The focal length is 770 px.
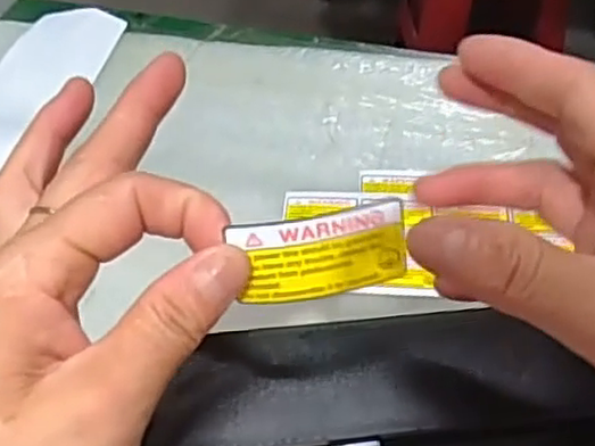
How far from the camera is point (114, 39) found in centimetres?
68.1

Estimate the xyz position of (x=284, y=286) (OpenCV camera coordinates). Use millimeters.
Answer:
(-3, 17, 211)

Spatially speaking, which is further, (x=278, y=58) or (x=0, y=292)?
(x=278, y=58)

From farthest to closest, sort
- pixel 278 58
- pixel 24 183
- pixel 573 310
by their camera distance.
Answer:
pixel 278 58, pixel 24 183, pixel 573 310

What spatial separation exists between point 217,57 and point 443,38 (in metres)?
1.12

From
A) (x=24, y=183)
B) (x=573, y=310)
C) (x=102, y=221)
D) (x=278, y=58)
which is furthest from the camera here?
(x=278, y=58)

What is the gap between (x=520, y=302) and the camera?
18.2 cm

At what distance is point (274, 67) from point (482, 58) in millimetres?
424

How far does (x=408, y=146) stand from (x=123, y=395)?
426 mm

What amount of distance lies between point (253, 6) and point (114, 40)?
152.7cm

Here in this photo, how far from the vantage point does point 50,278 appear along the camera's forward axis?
0.614ft

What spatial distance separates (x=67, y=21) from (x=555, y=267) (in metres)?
0.61

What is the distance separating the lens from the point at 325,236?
8.10 inches

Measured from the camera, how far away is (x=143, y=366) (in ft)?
0.61

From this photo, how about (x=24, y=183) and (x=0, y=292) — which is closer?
(x=0, y=292)

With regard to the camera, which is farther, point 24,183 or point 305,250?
point 24,183

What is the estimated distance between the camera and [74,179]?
8.68 inches

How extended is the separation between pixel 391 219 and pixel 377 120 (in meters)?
0.40

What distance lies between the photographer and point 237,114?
23.79 inches

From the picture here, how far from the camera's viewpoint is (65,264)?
0.19 m

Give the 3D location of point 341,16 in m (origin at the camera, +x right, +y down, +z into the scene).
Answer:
(0.129, -0.601, 2.230)

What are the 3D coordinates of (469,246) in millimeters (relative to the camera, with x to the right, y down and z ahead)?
(42, 6, 188)

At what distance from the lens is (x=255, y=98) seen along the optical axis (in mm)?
620
